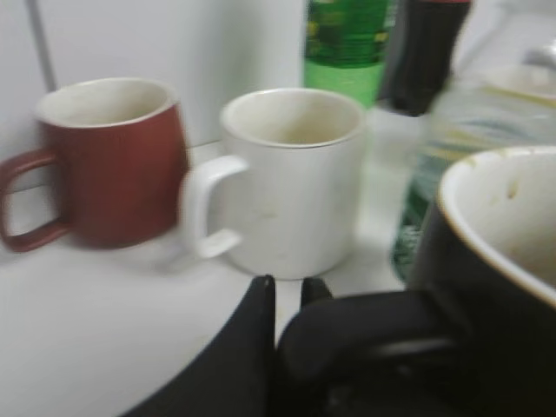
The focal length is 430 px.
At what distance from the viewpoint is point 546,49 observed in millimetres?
155

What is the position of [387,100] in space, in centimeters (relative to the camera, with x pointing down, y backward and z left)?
(-10.4, -47.6, -12.1)

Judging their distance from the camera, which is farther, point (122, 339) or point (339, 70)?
point (339, 70)

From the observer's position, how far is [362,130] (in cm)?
23.2

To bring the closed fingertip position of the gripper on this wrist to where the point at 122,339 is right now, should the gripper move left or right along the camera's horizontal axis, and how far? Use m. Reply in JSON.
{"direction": "left", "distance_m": 0.080}

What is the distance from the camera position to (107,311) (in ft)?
0.75

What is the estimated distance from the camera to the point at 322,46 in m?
0.29

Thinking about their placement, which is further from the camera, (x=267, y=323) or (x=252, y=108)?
(x=252, y=108)

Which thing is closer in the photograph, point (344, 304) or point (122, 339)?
point (344, 304)

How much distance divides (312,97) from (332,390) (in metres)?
0.23

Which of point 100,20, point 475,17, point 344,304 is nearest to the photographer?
point 344,304

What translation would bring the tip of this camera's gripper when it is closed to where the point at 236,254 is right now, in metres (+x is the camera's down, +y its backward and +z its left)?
(0.000, -0.133, 0.027)

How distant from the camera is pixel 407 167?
1.170 feet

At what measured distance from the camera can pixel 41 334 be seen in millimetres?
215

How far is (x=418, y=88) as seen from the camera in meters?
0.43

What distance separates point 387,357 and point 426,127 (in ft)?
0.49

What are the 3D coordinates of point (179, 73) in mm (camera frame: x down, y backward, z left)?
(-99, -353, 81)

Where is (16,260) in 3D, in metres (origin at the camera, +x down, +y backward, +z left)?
(0.040, -0.261, 0.158)

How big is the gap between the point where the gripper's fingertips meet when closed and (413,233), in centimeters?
10.6

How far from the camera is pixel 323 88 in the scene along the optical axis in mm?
298

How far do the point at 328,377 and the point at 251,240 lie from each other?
173 millimetres

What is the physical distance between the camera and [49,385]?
19.1 cm

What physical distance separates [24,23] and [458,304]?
12.36 inches

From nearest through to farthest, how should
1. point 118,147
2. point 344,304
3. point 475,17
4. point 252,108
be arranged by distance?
1. point 344,304
2. point 118,147
3. point 252,108
4. point 475,17

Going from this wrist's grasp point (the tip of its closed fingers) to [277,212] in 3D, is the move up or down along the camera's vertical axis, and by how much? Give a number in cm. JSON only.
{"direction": "up", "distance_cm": 2.6}

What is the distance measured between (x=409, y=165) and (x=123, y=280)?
0.24 meters
